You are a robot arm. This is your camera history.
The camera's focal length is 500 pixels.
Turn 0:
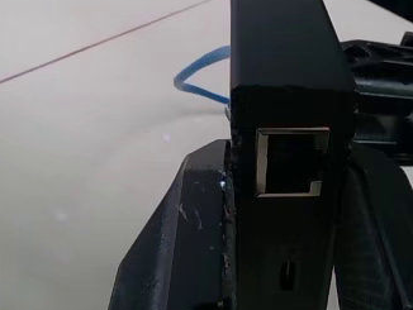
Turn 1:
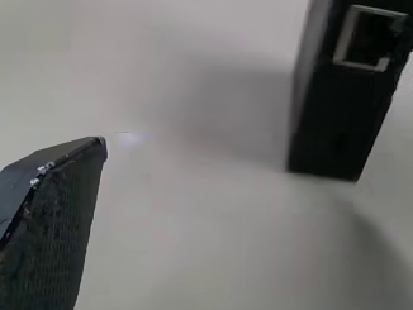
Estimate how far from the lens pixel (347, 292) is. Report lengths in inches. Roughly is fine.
4 inches.
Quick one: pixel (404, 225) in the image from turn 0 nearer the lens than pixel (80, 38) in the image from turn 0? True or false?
True.
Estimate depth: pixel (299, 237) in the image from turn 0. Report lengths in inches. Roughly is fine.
4 inches.
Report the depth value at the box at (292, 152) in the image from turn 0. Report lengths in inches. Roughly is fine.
3 inches.
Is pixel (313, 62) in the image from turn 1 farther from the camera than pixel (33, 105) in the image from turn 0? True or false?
False.
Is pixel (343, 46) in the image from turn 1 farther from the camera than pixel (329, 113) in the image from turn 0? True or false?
True.
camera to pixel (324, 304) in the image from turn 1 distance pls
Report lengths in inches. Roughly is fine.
4 inches.
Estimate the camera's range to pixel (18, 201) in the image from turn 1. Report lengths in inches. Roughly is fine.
3 inches.
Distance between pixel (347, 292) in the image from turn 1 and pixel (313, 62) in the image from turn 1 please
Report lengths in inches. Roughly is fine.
2 inches.
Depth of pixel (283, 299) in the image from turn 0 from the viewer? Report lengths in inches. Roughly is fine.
4 inches.
